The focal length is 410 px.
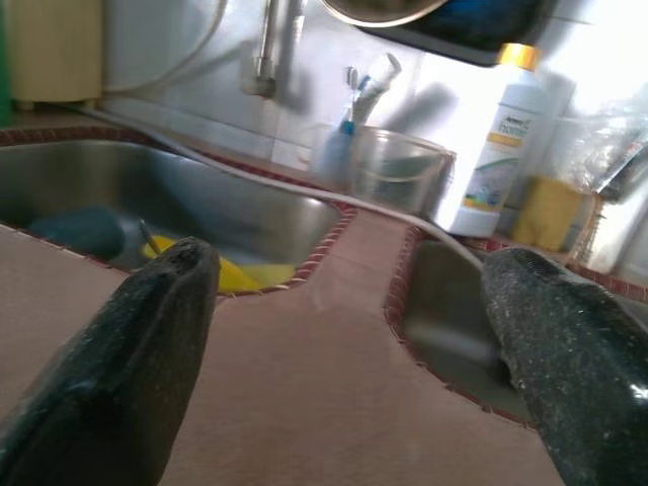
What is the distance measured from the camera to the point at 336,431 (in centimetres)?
18.7

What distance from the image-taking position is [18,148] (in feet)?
1.605

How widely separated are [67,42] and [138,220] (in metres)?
0.271

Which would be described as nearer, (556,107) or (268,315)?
(268,315)

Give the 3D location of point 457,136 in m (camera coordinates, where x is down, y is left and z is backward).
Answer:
(-0.124, -0.167, -0.506)

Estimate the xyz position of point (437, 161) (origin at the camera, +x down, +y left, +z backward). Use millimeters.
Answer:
(-91, -140, -496)

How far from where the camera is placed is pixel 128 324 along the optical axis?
62mm

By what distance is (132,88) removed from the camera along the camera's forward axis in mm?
680

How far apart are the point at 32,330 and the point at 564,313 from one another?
0.758 feet

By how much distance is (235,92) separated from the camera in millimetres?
638

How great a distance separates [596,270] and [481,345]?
0.560 feet

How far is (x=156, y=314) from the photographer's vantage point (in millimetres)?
66

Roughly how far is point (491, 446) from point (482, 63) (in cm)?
47.9

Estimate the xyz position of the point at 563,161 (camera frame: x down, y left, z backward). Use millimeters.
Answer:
(-92, -298, -500)

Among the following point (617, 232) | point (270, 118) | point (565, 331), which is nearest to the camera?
point (565, 331)

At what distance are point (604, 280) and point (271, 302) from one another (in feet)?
1.454

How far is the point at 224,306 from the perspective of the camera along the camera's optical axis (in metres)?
0.260

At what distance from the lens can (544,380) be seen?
7.7 centimetres

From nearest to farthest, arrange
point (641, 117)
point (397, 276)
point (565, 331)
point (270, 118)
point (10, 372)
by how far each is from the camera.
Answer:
point (565, 331) → point (10, 372) → point (397, 276) → point (641, 117) → point (270, 118)

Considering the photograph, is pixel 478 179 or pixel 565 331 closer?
pixel 565 331

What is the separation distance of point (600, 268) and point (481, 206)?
0.562 feet

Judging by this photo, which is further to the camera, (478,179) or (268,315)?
(478,179)

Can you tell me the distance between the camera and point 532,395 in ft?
0.267
